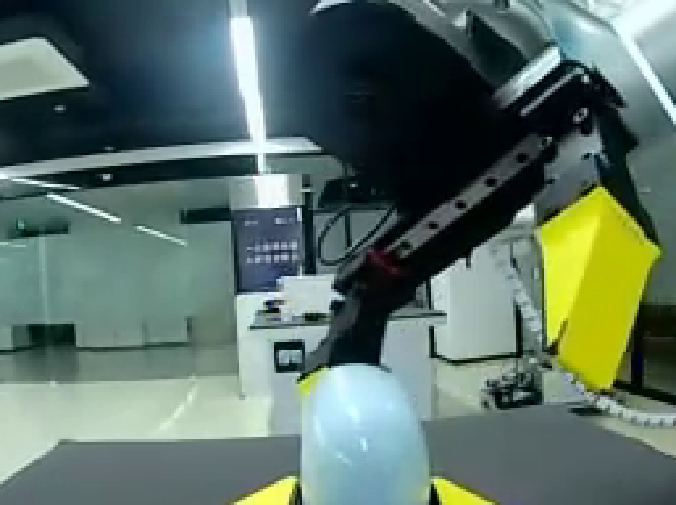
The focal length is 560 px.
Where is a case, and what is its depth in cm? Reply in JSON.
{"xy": [361, 503], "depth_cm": 9.7}
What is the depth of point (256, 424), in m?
3.09
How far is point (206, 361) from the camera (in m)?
4.75
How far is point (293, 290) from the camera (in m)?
2.88
